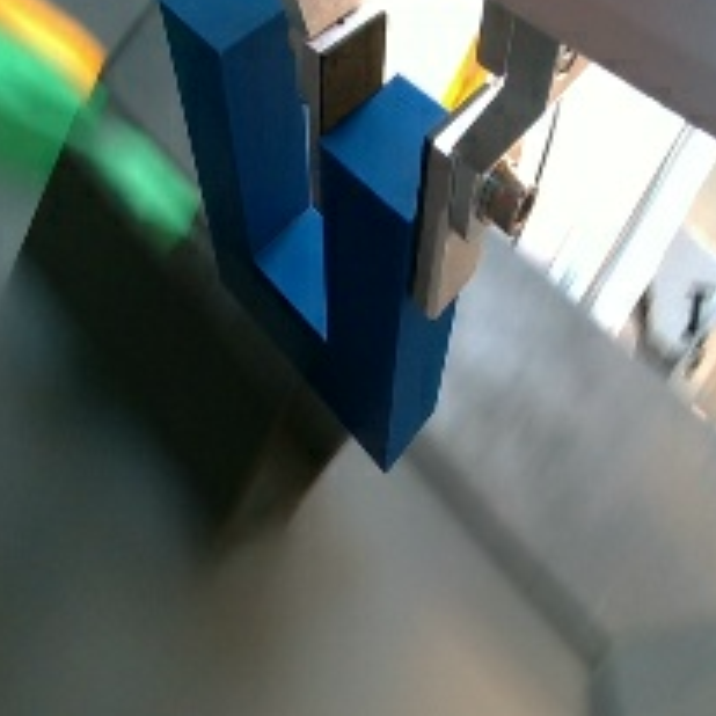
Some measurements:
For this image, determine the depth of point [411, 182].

approximately 12.7 cm

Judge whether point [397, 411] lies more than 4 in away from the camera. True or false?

true

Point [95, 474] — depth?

approximately 14.4 cm

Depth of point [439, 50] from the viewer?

approximately 61.2 cm

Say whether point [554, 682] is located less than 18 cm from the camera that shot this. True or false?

false

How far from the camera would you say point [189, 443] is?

approximately 17.5 cm

